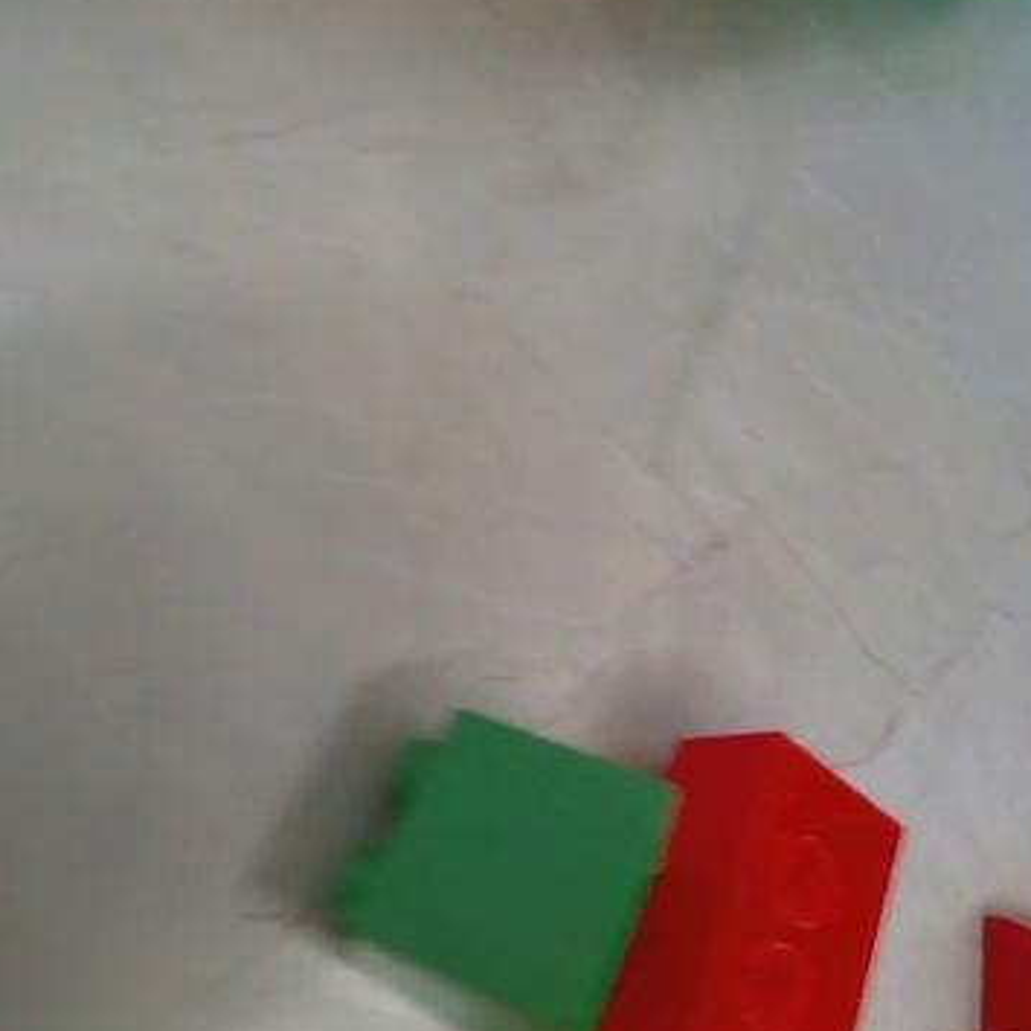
Could you tell me whether the green lego would fit into a gap 0.01 meters wide?
no
what depth is the green lego at
(Unit: meters)
0.127 meters
